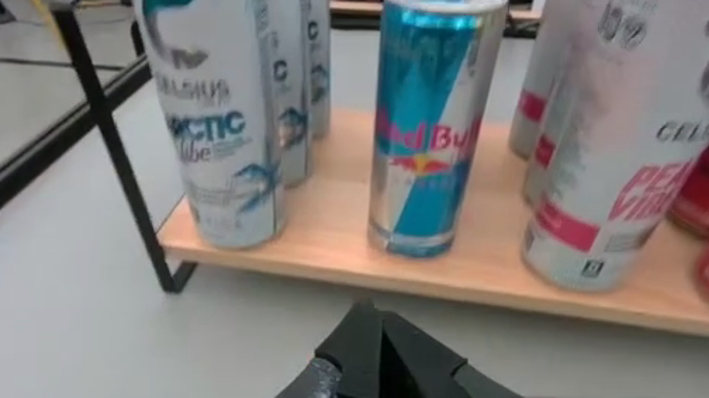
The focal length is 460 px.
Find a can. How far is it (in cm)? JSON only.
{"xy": [439, 35], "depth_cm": 18.4}
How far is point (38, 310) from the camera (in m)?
0.305
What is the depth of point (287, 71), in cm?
27.2
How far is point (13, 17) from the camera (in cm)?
308.0
